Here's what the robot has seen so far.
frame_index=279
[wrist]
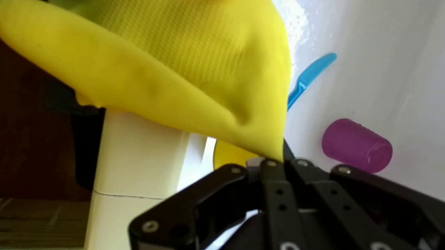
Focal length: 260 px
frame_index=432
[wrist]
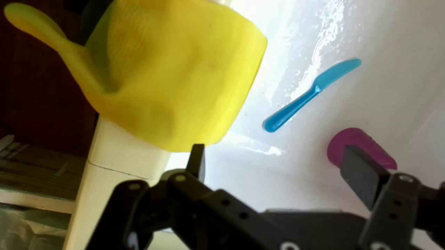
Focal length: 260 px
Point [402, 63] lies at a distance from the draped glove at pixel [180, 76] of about 0.389 m.
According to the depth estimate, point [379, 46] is 0.380 m from the camera.
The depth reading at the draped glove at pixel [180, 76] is 0.163 m.
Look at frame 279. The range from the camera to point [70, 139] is 0.999 m.
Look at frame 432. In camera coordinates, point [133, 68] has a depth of 0.154 m.
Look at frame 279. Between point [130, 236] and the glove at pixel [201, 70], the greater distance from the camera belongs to the glove at pixel [201, 70].
